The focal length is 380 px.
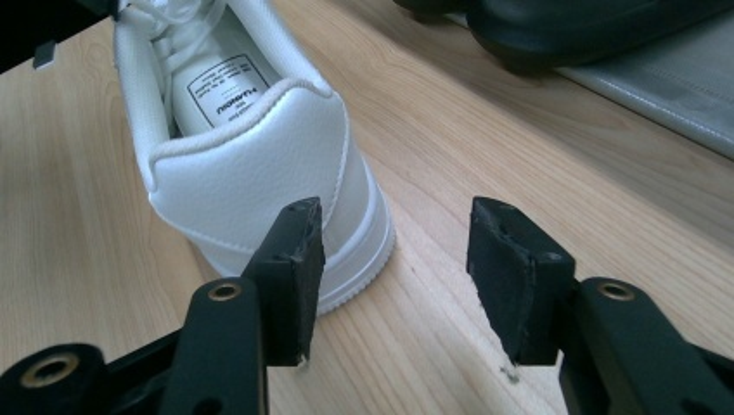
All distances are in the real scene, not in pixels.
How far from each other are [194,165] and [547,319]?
0.306 ft

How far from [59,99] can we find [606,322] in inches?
17.17

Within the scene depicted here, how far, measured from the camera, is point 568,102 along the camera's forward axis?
203 mm

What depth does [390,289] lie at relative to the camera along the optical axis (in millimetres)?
168

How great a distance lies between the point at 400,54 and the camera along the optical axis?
0.854ft

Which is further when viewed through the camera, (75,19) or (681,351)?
(75,19)

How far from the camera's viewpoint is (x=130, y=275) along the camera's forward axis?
0.677ft

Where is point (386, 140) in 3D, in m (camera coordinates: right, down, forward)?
(0.012, -0.038, 0.218)

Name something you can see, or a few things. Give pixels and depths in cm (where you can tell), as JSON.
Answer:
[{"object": "printed label", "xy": [217, 80]}, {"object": "white shoe", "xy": [258, 163], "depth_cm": 10.6}]

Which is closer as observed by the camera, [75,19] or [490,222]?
[490,222]

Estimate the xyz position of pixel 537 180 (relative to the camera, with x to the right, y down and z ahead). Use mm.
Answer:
(83, -13, 182)

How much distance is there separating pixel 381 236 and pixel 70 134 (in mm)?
292

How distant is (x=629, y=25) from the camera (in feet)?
0.596

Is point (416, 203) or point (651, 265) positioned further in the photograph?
point (416, 203)

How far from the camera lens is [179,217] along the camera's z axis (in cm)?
11.3

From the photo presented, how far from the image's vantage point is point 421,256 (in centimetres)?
17.3

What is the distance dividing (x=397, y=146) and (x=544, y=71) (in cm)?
9.8

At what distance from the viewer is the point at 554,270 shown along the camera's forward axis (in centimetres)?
7.1
